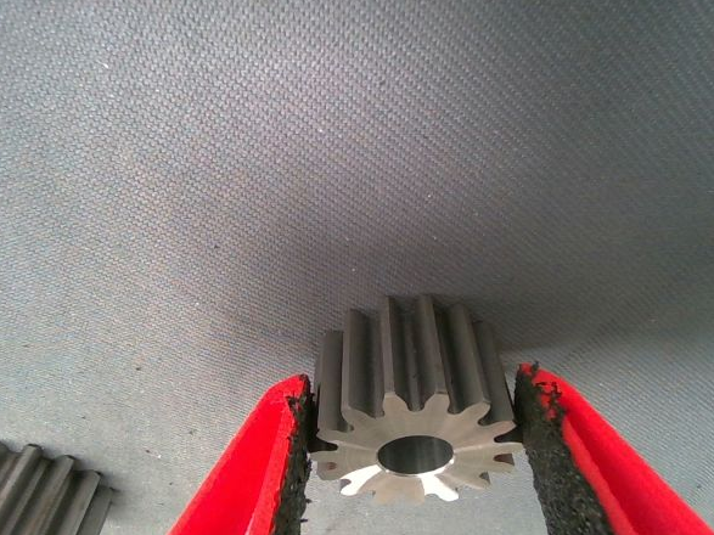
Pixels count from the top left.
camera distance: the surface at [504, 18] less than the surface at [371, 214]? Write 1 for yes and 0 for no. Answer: 1
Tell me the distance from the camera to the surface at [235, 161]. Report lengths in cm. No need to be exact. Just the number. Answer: 8
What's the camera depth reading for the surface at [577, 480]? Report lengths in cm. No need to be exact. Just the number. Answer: 7
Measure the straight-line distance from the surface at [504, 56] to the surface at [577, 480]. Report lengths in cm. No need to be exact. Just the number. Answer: 6
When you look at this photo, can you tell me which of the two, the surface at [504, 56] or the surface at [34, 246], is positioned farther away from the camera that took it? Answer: surface at [34, 246]
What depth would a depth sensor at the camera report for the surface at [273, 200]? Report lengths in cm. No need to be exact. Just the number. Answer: 8
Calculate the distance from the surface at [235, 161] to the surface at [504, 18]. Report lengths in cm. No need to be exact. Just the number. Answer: 5
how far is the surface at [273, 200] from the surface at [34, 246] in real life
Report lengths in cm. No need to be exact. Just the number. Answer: 5
